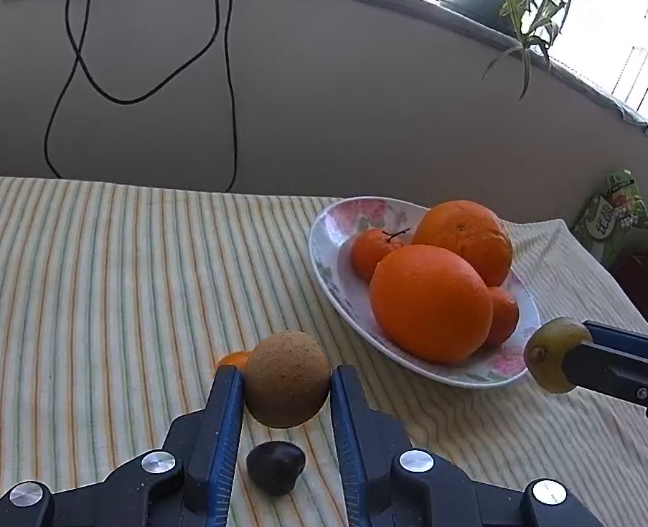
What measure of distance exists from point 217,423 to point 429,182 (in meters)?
0.620

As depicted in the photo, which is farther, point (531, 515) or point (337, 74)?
point (337, 74)

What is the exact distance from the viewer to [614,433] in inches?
10.50

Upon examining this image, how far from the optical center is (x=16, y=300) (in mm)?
203

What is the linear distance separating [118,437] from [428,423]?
162 mm

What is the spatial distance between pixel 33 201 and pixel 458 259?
0.286m

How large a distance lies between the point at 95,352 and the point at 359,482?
0.172 meters

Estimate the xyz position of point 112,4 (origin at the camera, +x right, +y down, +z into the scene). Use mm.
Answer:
(-209, -264, 354)

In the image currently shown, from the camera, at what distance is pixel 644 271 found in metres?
0.732

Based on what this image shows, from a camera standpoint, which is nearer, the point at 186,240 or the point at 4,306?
the point at 4,306

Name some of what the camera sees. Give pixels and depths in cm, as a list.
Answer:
- striped tablecloth (9,362): 17.5 cm
- rough brown fruit (287,378): 11.6 cm

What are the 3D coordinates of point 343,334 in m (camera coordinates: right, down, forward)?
(0.012, 0.044, 0.269)

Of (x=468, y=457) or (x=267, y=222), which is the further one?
(x=267, y=222)

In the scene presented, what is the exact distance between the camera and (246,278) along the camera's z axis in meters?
0.277

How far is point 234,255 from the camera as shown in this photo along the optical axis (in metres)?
0.291

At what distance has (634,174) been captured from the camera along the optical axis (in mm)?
819

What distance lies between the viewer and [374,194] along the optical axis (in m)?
0.645

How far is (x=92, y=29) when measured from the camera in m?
0.363
